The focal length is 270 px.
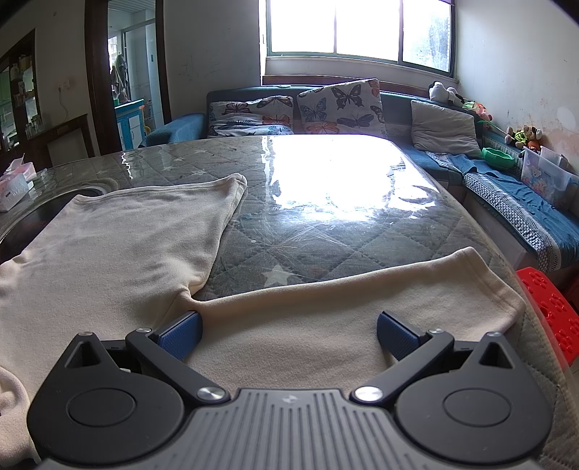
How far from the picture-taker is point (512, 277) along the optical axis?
184 mm

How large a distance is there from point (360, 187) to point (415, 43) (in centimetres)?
297.1

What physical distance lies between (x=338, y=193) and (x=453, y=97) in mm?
2238

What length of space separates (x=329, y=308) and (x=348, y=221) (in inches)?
4.47

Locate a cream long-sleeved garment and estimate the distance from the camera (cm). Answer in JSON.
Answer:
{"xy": [119, 249], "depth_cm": 21.6}

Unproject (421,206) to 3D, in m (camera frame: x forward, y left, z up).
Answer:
(0.282, -0.151, 0.052)

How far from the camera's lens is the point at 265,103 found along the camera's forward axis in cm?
168.2

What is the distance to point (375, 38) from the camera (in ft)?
6.58

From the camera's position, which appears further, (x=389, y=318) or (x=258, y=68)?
(x=258, y=68)

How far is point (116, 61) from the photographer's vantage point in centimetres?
244.0

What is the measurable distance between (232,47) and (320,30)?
107.1cm

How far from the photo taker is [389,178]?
13.57 inches

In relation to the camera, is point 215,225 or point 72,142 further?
point 72,142

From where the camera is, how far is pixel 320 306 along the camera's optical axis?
168mm

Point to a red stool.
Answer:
[550,307]

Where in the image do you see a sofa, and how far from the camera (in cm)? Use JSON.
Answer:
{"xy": [507, 188], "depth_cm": 114.4}

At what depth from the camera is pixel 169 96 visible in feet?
5.87

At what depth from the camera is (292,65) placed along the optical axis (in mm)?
2138

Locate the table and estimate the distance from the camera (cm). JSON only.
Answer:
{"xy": [326, 224], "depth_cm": 25.0}

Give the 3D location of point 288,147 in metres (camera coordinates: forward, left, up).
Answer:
(0.455, 0.004, 0.186)

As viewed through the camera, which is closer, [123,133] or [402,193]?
[402,193]
